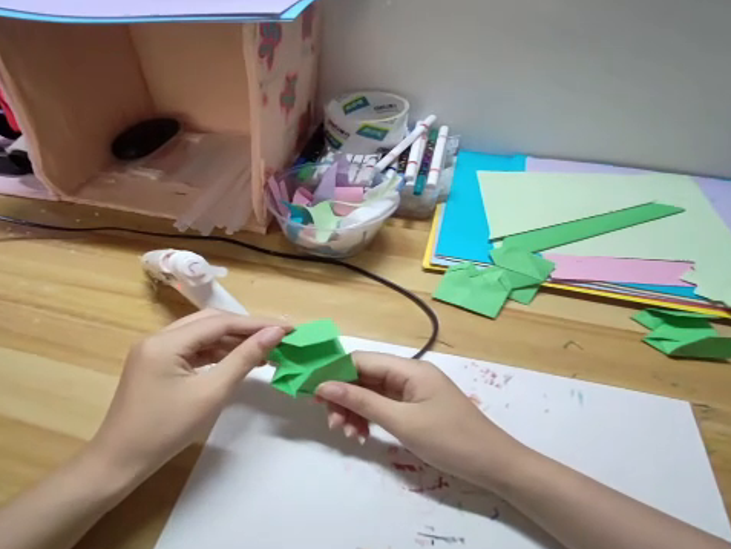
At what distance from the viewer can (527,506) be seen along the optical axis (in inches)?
11.13

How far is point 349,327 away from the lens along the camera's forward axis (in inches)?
15.10

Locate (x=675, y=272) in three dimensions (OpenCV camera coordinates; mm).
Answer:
(246, -5, 429)

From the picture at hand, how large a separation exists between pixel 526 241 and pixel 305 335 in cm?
24.5

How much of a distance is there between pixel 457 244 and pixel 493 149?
18.1 centimetres

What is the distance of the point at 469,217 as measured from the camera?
0.464 m

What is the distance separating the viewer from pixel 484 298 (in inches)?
16.08

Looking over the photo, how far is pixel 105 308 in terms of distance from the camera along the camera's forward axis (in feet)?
1.237

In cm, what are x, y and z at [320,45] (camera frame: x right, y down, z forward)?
(-4.3, -29.3, 43.5)

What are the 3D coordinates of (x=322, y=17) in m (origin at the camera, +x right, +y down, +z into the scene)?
(-0.039, -0.312, 0.410)

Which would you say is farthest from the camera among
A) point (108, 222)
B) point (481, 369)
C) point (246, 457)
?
point (108, 222)

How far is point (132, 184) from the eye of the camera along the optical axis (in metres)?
0.477

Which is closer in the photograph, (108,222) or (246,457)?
(246,457)

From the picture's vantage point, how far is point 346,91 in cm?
49.2

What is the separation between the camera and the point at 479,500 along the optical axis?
0.310 metres

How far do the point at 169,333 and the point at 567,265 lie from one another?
0.324 meters

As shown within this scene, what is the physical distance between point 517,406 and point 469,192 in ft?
0.867

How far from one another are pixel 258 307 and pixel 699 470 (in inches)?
12.30

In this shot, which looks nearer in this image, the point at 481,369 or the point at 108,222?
the point at 481,369

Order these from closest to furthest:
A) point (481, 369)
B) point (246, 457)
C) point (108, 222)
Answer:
point (246, 457) < point (481, 369) < point (108, 222)

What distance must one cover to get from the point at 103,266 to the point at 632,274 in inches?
17.60

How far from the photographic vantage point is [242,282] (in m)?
0.408
